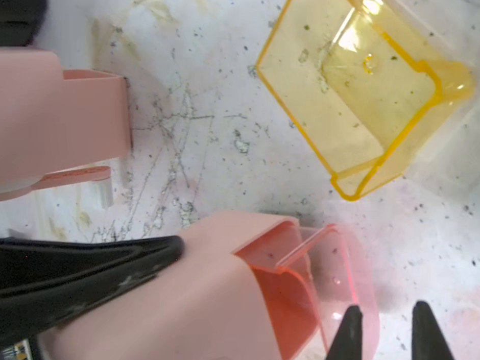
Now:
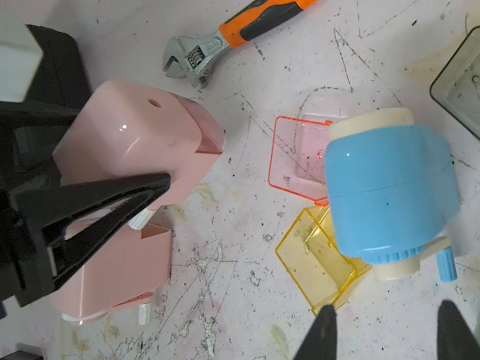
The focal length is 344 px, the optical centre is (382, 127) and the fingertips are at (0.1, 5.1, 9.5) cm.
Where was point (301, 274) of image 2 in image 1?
[317, 130]
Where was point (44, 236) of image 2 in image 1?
out of view
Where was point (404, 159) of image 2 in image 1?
out of view
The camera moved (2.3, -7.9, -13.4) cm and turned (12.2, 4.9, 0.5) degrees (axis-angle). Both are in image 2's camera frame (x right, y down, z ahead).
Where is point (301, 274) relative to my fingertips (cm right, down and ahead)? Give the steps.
Match in image 1: (317, 130)
Lens distortion: small, but non-square pixels can throw off triangulation
Depth ~ 28.2 cm
Right of the camera ~ -6.6 cm
Down from the camera ~ 11.2 cm
From the fingertips = (right, down, depth) - fingertips = (-6.6, 11.2, 28.2) - (0.1, 5.1, 9.5) = (-6.7, 6.1, 18.7) cm
Would the fingertips close on that exact spot? no
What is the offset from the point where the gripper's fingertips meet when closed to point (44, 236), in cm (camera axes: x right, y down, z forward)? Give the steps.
Match in image 1: out of view, so can't triangulate
Depth ~ 17.5 cm
Right of the camera ~ -17.3 cm
Down from the camera ~ 5.2 cm
From the fingertips = (right, down, depth) - fingertips = (-17.3, 5.2, 17.5) - (0.1, 5.1, 9.5) = (-17.4, 0.1, 8.0) cm
Would the fingertips close on that exact spot? no
